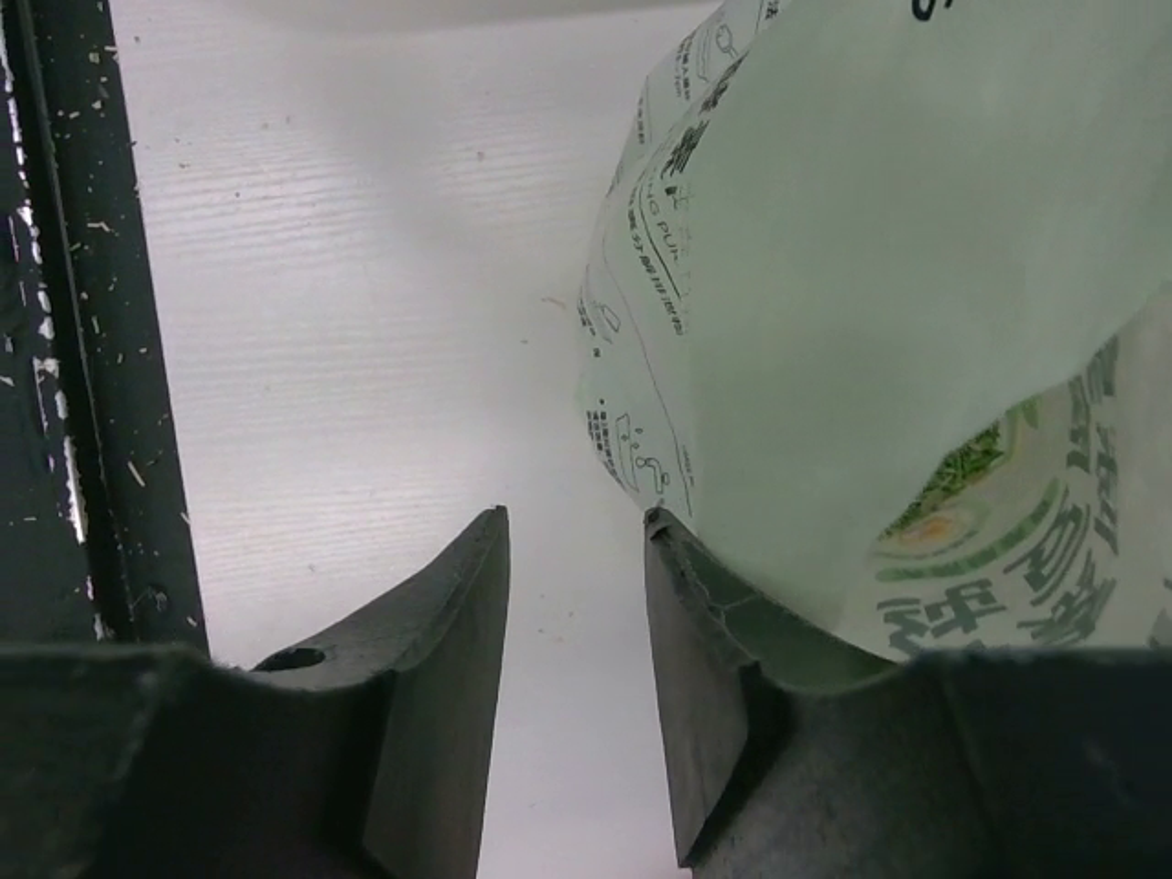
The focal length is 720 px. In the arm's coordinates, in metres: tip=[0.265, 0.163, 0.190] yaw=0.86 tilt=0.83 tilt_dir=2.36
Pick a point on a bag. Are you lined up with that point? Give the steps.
Bag: pixel (881, 246)
Going straight down, the gripper lands at: (549, 456)
Error right in the image ≈ 0.036 m
Error up in the image ≈ 0.046 m
Image right, in the arm's axes = (cos(yaw), sin(yaw)) = (cos(0.86), sin(0.86)) = (0.652, 0.758)
Image up, in the arm's axes = (-sin(yaw), cos(yaw)) = (-0.758, 0.652)
Move = error right · image right + error up · image up = 0.036 · (0.652, 0.758) + 0.046 · (-0.758, 0.652) = (-0.011, 0.057) m
New position = tip + move = (0.265, 0.163) + (-0.011, 0.057) = (0.254, 0.220) m
Distance to move = √((-0.011)² + 0.057²) = 0.058 m
Lined up (within 0.02 m)? 0.058 ≥ 0.02, so no
